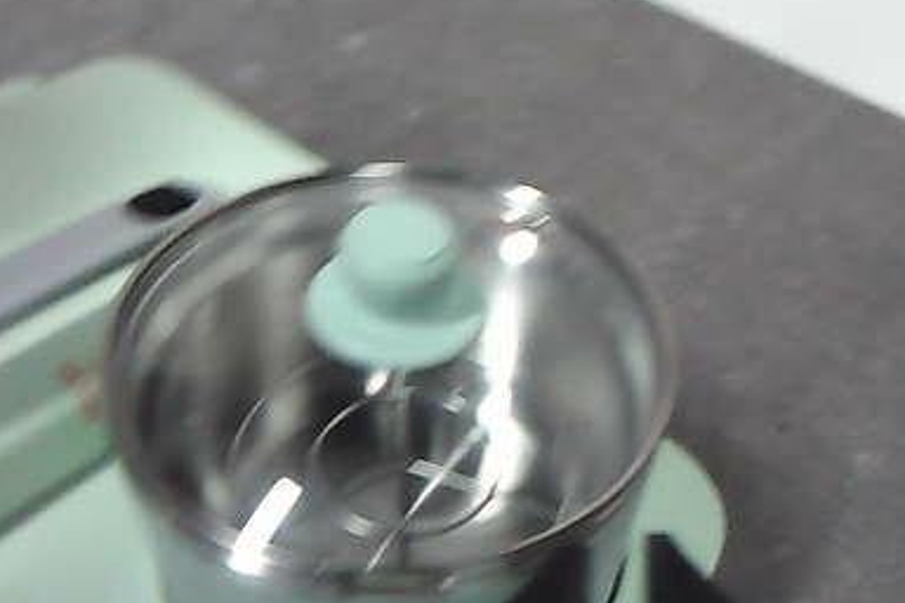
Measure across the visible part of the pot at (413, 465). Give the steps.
Physical size: about 15.2 cm
Edge pixels: (155, 538), (646, 292)
Size in the image = sqrt((646 - 155)^2 + (538 - 292)^2) = 549 px
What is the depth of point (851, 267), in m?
0.578
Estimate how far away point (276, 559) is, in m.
0.253
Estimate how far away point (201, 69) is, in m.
0.617
